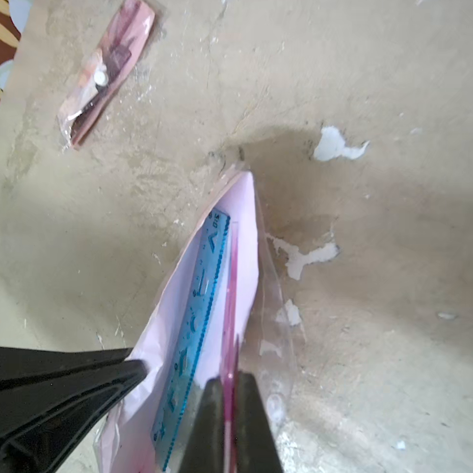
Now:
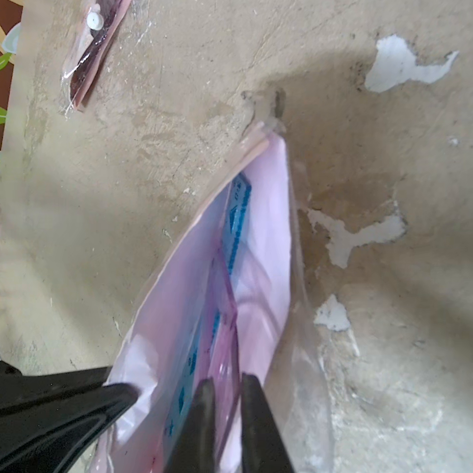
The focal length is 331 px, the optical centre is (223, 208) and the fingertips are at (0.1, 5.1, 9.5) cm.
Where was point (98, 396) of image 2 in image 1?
[121, 368]
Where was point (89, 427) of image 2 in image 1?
[109, 395]
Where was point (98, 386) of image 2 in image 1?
[121, 361]
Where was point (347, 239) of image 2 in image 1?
[300, 259]
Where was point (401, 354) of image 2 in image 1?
[334, 338]
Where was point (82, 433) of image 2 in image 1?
[102, 401]
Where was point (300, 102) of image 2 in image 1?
[269, 162]
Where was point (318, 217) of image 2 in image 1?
[280, 243]
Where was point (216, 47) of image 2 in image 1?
[207, 114]
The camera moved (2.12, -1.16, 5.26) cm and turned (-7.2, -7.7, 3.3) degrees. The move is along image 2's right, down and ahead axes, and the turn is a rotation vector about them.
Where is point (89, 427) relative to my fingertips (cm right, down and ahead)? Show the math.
In image 1: (109, 395)
Lens distortion: small
With the camera's turn undone = (109, 395) rotated by (7.2, 7.7, -3.3) degrees = (171, 343)
Shift in y = 343 − 427 = -84 px
Pixels from centre = 343 − 208 = 135 px
Depth = (focal length × move down − pixels from centre × move ahead) ÷ shift = (331 × (-1.16) − 135 × 5.26) ÷ (-84) = (-383.96 − 710.1) ÷ (-84) = -1094.06 ÷ (-84) = 13.0 cm
Right of the camera ≈ -5.3 cm
Down from the camera ≈ 8.0 cm
Offset = (right, down, depth) − fingertips = (-5.3, 8.0, 13.0) − (0.1, 5.1, 9.5) = (-5.4, 2.9, 3.5) cm
Would the fingertips close on that exact spot? no
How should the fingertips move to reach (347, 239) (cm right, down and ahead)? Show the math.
In image 1: (300, 259)
Lens distortion: small, but non-square pixels can throw off triangulation
Depth ≈ 13.9 cm
Right of the camera = (x − centre x) × depth ÷ focal length = (347 − 223) × 13.9 ÷ 331 = 5.2 cm
Down from the camera = (y − centre y) × depth ÷ focal length = (239 − 208) × 13.9 ÷ 331 = 1.3 cm
Offset = (right, down, depth) − fingertips = (5.2, 1.3, 13.9) − (0.1, 5.1, 9.5) = (5.1, -3.8, 4.4) cm
Would the fingertips close on that exact spot? no
